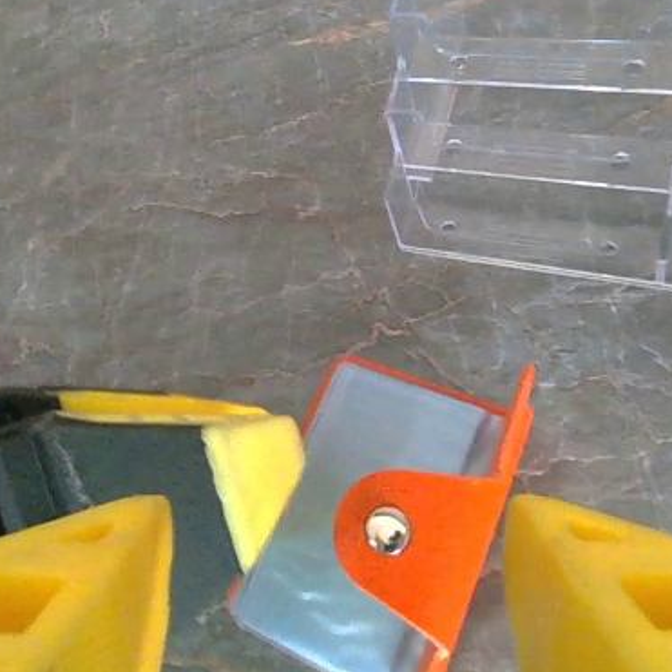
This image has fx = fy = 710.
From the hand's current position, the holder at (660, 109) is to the right.
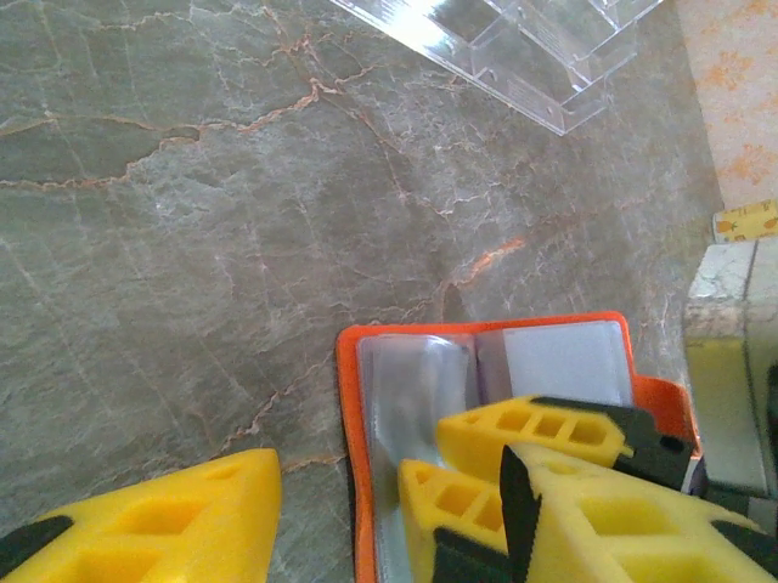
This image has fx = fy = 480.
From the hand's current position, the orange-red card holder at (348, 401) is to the left.
